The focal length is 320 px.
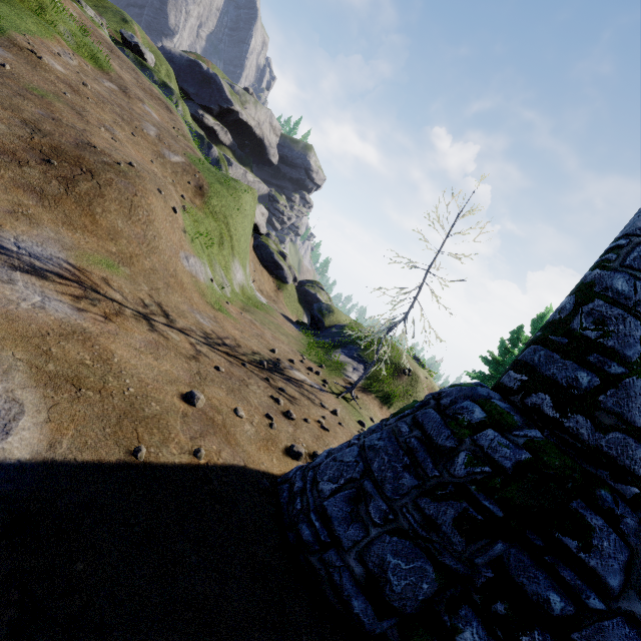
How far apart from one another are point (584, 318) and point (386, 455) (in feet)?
9.95

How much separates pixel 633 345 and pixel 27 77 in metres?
19.8

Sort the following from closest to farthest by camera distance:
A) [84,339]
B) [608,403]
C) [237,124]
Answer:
[608,403]
[84,339]
[237,124]

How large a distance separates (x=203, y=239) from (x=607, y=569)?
1755cm

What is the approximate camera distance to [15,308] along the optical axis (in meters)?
4.44

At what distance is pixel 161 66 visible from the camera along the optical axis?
48938 mm

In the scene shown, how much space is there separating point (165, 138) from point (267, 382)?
1946 centimetres

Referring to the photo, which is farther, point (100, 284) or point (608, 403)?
point (100, 284)

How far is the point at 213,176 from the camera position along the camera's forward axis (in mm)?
21500

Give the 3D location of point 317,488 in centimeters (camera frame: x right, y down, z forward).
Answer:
(-3, 222, 424)

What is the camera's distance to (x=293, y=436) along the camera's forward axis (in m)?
6.55

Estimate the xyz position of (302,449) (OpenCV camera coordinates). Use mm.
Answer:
(-330, 2427, 6043)

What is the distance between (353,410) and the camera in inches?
454

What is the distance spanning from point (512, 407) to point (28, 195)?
11261 mm

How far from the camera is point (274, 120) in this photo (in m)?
70.1

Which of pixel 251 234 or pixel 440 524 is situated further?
pixel 251 234

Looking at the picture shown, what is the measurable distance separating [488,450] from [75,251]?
908 centimetres

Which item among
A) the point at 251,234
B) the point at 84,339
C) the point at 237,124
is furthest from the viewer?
the point at 237,124

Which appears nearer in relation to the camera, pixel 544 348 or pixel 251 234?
pixel 544 348

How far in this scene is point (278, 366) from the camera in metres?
10.6

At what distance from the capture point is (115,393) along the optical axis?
4207 mm

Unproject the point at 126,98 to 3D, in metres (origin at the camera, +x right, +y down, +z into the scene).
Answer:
(-12.95, -14.83, 21.42)

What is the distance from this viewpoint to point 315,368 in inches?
559
